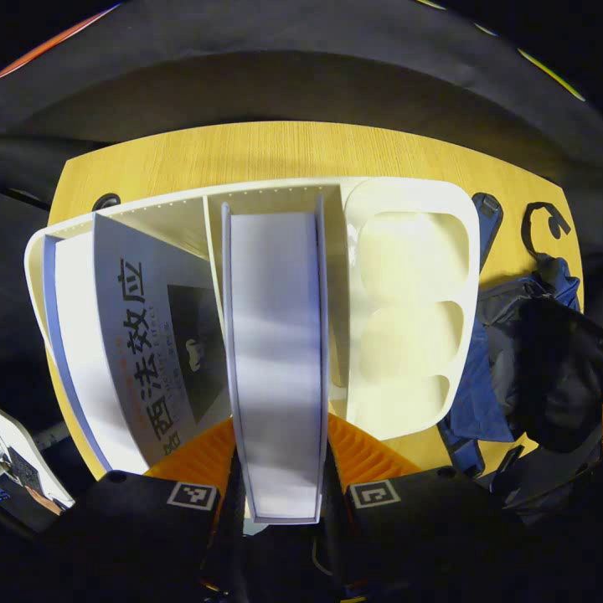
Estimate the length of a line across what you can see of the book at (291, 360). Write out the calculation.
Real span ≈ 3.9 cm
Edges: (227, 364), (327, 359)
Span in pixels = √((327 − 227)² + (364 − 359)²) = 100 px
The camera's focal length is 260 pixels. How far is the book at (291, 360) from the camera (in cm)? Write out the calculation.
Distance = focal length × real span ÷ span in pixels = 260 × 3.9 ÷ 100 = 10.1 cm
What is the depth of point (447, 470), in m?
0.06
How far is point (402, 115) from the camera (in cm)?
27.5
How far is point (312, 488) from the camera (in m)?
0.10
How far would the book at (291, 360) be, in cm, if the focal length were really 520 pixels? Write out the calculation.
Distance = focal length × real span ÷ span in pixels = 520 × 3.9 ÷ 100 = 20.3 cm
